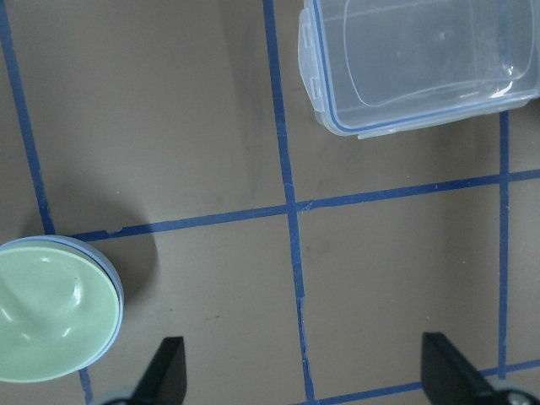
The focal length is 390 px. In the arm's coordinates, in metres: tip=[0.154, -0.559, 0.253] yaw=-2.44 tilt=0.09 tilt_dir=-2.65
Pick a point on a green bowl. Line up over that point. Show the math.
Green bowl: pixel (59, 299)
Where the gripper would land: (261, 225)
Error right in the image ≈ -0.205 m
Error up in the image ≈ -0.065 m
Image right, in the arm's axes = (cos(yaw), sin(yaw)) = (cos(-2.44), sin(-2.44)) = (-0.764, -0.645)
Image up, in the arm's axes = (-sin(yaw), cos(yaw)) = (0.645, -0.764)
Move = error right × image right + error up × image up = -0.205 × (-0.764, -0.645) + (-0.065) × (0.645, -0.764) = (0.115, 0.182) m
Goal = tip + move = (0.154, -0.559) + (0.115, 0.182) = (0.269, -0.377) m
Distance to move = √(0.115² + 0.182²) = 0.215 m
Already lined up (within 0.02 m)? 0.215 ≥ 0.02, so no
